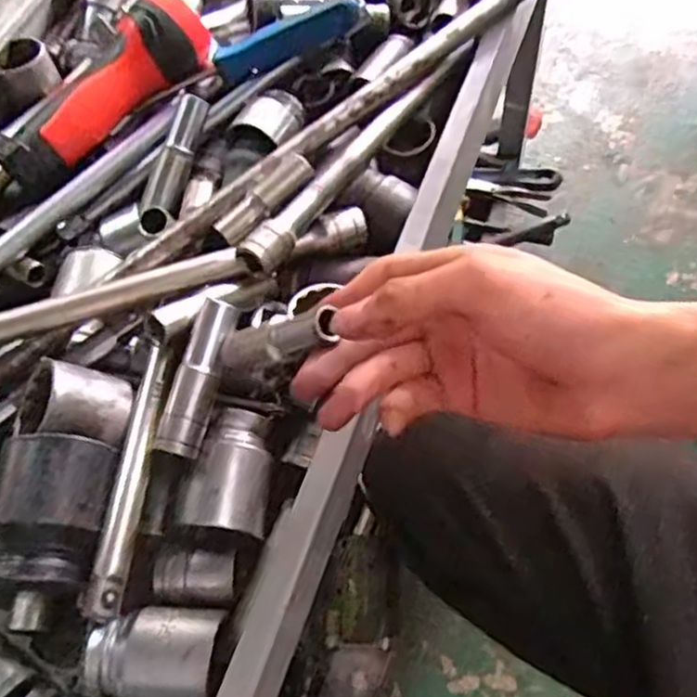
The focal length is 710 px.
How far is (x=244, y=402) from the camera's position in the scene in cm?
37.2

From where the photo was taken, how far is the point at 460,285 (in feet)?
0.840

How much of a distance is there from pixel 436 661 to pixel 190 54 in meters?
0.593

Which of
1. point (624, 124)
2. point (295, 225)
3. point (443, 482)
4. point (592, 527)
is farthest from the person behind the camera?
point (624, 124)

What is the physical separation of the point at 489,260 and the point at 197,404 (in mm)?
160

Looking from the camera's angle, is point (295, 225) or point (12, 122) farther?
point (12, 122)

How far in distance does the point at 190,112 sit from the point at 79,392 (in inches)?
7.58

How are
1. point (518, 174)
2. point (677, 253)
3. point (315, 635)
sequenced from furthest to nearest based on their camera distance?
point (677, 253)
point (518, 174)
point (315, 635)

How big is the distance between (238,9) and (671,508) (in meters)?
0.475

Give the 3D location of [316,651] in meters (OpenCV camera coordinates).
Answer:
(-0.025, 0.239, 0.569)

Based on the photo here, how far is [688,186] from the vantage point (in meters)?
1.009

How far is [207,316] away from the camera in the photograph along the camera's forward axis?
1.160 feet

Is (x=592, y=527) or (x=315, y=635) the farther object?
(x=315, y=635)

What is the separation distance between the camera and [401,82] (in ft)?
1.428

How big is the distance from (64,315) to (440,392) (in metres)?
0.199

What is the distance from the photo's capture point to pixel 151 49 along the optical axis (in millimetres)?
457

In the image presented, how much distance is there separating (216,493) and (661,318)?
0.208 meters

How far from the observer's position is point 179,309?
37.2cm

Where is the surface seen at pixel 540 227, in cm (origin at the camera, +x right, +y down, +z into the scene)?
(20.3, -12.8, 74.7)

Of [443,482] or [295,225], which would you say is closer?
[295,225]

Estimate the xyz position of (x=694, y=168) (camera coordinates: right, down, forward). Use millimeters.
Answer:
(505, -263, 1023)

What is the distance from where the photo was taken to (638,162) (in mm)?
1035

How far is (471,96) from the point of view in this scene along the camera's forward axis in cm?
44.8
